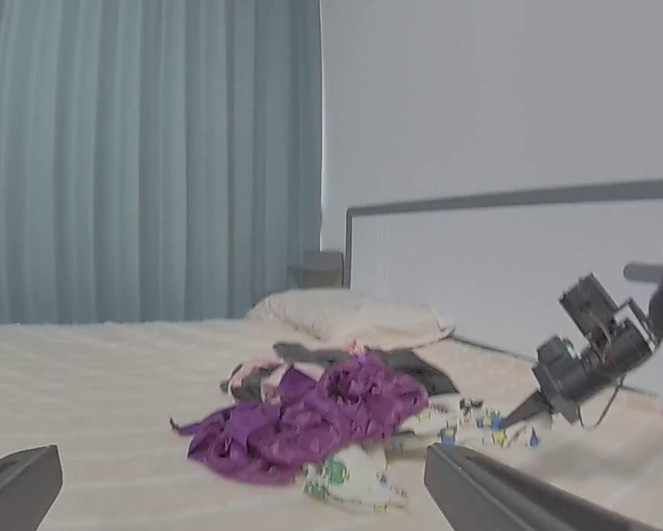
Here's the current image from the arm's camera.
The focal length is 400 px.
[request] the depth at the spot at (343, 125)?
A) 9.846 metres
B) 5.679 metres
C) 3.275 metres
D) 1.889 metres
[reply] D
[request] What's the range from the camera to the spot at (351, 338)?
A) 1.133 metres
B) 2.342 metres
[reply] A
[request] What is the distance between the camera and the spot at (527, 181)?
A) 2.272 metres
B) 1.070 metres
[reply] B
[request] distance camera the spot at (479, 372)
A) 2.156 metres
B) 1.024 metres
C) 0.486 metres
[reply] B
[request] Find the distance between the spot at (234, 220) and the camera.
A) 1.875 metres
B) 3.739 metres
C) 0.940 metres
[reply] A
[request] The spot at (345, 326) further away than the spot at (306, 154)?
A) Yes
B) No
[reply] B
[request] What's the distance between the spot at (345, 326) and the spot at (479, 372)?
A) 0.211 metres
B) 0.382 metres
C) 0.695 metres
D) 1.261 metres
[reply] B
